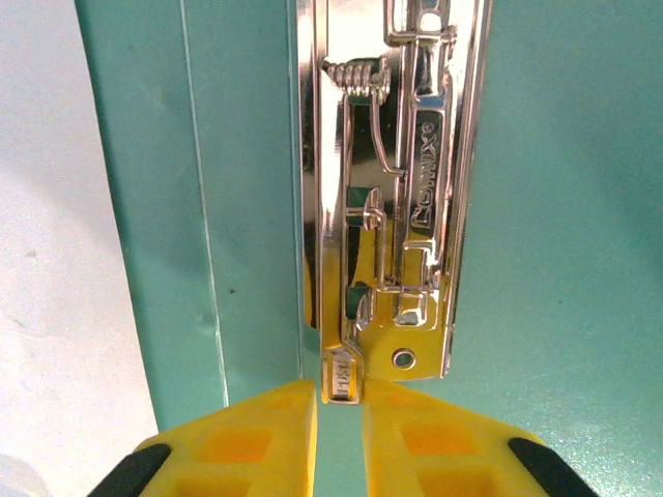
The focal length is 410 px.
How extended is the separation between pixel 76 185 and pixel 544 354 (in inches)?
4.48

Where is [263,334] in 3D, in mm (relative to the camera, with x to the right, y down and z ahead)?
(-16, 21, 97)

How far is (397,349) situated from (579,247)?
4.6 cm

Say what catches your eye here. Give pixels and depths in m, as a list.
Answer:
- metal clip (399, 207): 0.081 m
- sheet (52, 259): 0.092 m

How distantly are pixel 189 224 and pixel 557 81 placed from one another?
0.263ft

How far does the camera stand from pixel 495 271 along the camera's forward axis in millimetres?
91

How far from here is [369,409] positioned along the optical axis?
0.253 feet

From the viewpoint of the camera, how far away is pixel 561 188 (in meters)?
0.09

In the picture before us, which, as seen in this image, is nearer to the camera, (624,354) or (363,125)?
(363,125)

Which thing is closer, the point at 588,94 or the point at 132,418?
the point at 588,94

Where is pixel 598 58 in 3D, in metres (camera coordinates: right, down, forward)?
(0.050, -0.036, 0.076)

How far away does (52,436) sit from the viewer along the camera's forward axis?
109 mm

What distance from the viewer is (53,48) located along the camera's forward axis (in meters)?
0.08

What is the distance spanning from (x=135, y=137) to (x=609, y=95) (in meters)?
0.09

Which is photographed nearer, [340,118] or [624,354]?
[340,118]

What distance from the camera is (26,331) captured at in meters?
0.10

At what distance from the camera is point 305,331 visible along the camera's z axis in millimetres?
98

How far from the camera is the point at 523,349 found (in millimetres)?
98
